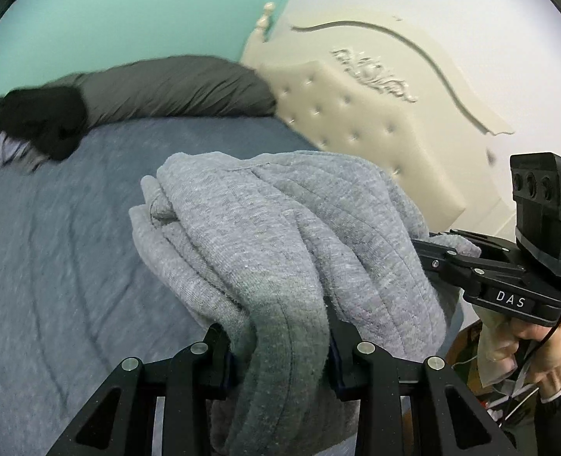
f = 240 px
Question: Please determine whether the folded grey knit sweater at (281, 238) is closer to the camera than point (150, 405). Reply YES or NO.
Answer: NO

Question: Answer this for the image: the cream tufted headboard at (366, 129) closer to the camera than point (451, 126)? Reply YES or NO.
Answer: NO

Question: Which sits closer to the camera, point (350, 131) or point (441, 129), in this frame?
Answer: Point (441, 129)

Question: Which one is less deep in the scene, point (190, 265) or point (426, 180)?
Answer: Point (190, 265)

Question: Camera-to-point (127, 216) range in cm?
Answer: Around 42.7 cm

Question: Estimate the real-world distance between point (441, 129) and the cream tufted headboard at (366, 129). Give it in cm.
Answer: Around 26.4 cm

Question: How distant is point (190, 265) from the folded grey knit sweater at (281, 238) in cm?
Answer: Around 4.9 cm

